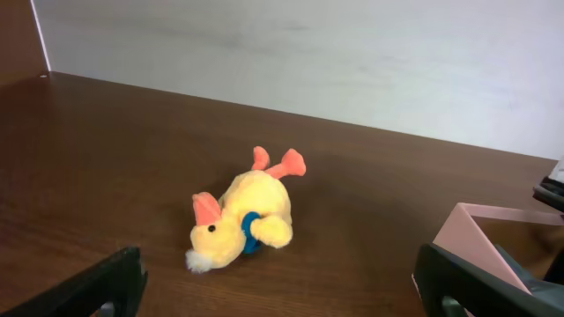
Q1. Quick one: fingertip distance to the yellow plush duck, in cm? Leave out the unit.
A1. 17.6

